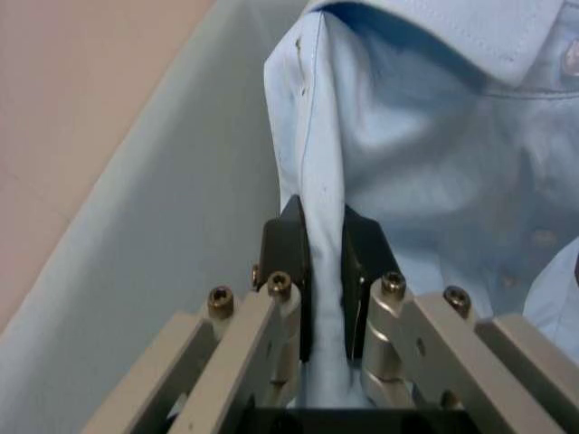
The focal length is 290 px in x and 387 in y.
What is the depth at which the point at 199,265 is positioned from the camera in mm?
626

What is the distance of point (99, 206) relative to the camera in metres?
0.523

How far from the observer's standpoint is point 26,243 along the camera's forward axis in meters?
0.479

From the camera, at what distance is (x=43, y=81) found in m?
0.503

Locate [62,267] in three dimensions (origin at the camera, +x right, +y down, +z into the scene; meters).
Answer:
(-0.364, 0.060, 0.471)

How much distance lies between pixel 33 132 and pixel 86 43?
159 millimetres

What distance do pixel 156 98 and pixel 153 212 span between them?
22.4cm

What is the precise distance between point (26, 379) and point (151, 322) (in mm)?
175

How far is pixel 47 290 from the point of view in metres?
0.457

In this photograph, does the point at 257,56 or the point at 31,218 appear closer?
the point at 31,218

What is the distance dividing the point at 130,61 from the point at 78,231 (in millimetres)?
294

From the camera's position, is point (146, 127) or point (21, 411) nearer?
point (21, 411)

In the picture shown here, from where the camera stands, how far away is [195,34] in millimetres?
744

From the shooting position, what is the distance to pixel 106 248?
49.3cm

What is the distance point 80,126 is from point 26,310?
257 mm

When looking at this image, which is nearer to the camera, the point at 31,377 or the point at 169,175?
the point at 31,377

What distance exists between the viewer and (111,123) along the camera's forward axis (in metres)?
0.595

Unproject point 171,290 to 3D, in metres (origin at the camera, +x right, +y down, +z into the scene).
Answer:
(-0.226, 0.107, 0.571)

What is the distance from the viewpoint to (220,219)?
26.66 inches

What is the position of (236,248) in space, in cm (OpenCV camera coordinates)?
(-12.2, 5.5, 71.2)

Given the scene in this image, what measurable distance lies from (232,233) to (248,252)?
65mm
